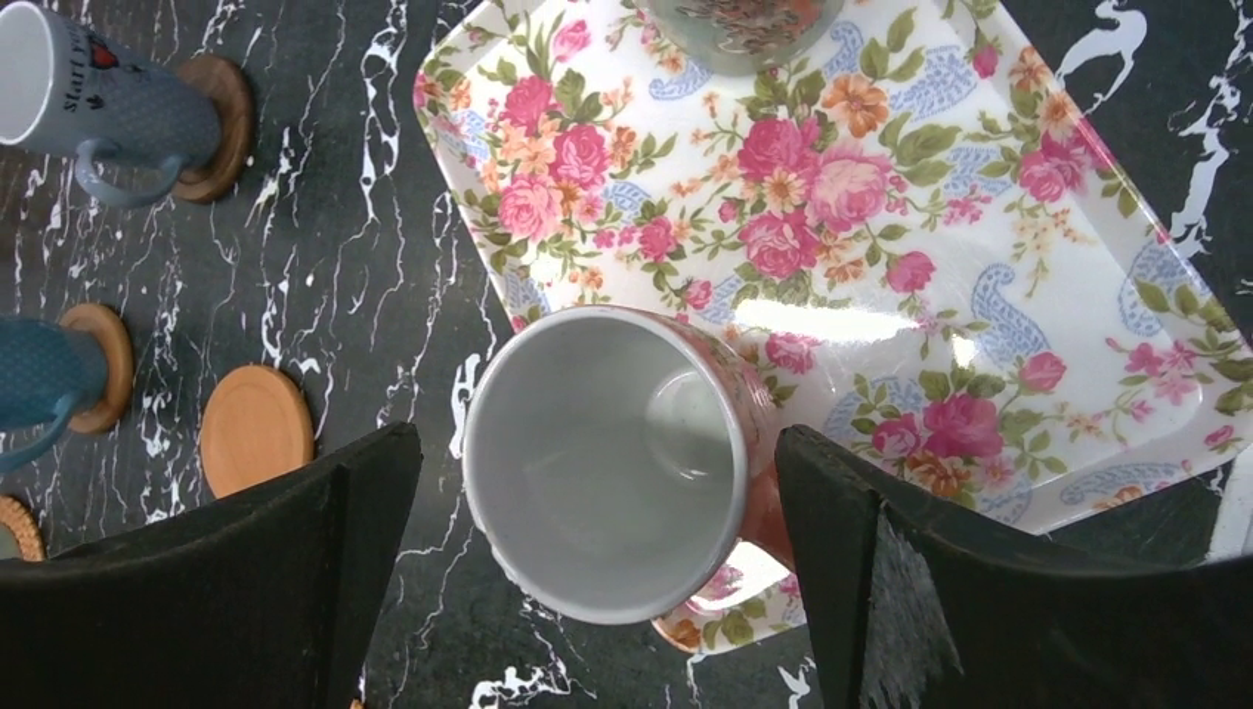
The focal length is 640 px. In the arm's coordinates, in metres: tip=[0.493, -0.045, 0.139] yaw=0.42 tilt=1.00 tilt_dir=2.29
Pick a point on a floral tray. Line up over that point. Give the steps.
Floral tray: at (868, 207)
Spot straight below the gripper: (724, 420)
Error right in the picture ≈ 0.056 m
Error up in the picture ≈ 0.078 m
Picture right, in the arm's axes = (cos(yaw), sin(yaw)) = (cos(0.42), sin(0.42)) = (0.913, 0.408)
Picture up, in the arm's axes = (-sin(yaw), cos(yaw)) = (-0.408, 0.913)
Move = error right × picture right + error up × picture up = 0.056 × (0.913, 0.408) + 0.078 × (-0.408, 0.913) = (0.019, 0.094) m
Goal = tip + move = (0.493, -0.045) + (0.019, 0.094) = (0.512, 0.049) m
Length of the move = √(0.019² + 0.094²) = 0.096 m
Lined up before the move (within 0.02 m)? 0.096 ≥ 0.02, so no
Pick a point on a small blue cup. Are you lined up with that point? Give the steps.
Small blue cup: at (53, 365)
Spot straight below the gripper: (724, 420)
Error right in the picture ≈ -0.419 m
Error up in the picture ≈ 0.031 m
Picture right, in the arm's axes = (cos(yaw), sin(yaw)) = (cos(0.42), sin(0.42)) = (0.913, 0.408)
Picture up, in the arm's axes = (-sin(yaw), cos(yaw)) = (-0.408, 0.913)
Move = error right × picture right + error up × picture up = -0.419 × (0.913, 0.408) + 0.031 × (-0.408, 0.913) = (-0.395, -0.143) m
Goal = tip + move = (0.493, -0.045) + (-0.395, -0.143) = (0.098, -0.188) m
Length of the move = √((-0.395)² + (-0.143)²) = 0.420 m
Lined up (within 0.02 m)? 0.420 ≥ 0.02, so no
